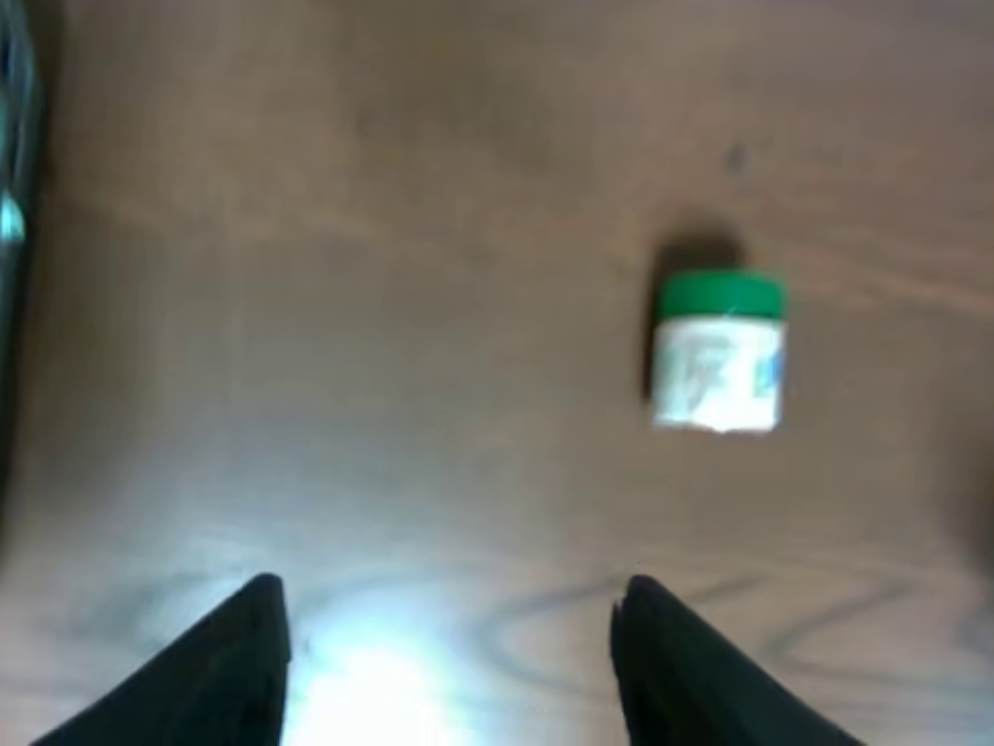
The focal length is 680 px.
Planning a pinch grasp: is the jar narrower than the 5 centimetres finger gap? (yes/no)
=> No
distance camera the jar
Report lengths in centimetres.
=> 35
